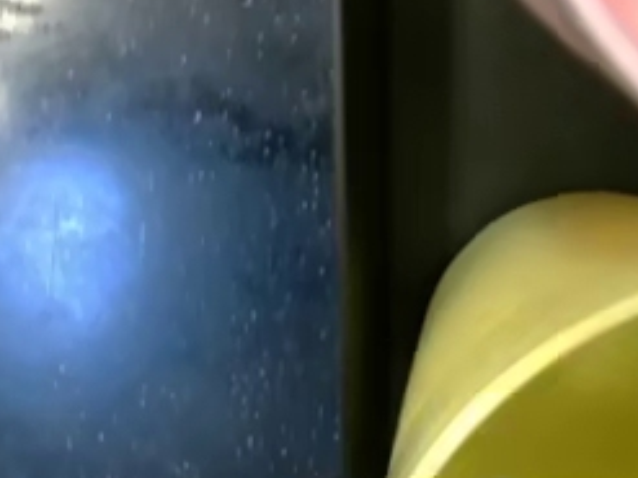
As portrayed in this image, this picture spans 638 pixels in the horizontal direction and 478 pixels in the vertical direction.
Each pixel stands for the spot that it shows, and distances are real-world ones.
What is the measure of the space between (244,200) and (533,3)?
0.059m

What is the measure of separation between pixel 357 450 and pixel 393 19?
79 mm

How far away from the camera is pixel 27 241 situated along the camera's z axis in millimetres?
152

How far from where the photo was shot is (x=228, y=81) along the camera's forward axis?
145mm

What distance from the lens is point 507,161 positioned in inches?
5.63

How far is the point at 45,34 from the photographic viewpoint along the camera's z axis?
144 mm

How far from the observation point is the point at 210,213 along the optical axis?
150 mm

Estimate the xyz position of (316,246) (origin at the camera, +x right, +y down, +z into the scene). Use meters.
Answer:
(0.000, 0.002, 0.152)

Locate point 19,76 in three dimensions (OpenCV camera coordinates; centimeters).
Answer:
(-5.0, -2.7, 14.5)

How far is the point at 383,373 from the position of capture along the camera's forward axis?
15.4 centimetres

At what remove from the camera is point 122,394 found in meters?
0.159

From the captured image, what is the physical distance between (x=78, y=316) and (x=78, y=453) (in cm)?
2.8

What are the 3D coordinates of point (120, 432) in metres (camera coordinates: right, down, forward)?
(-0.038, 0.037, 0.161)

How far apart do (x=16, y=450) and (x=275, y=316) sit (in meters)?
0.057

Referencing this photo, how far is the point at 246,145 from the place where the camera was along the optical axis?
14.8 centimetres

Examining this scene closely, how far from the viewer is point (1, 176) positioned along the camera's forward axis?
149 millimetres

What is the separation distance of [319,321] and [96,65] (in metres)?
0.059

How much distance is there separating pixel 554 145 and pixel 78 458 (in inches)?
4.18
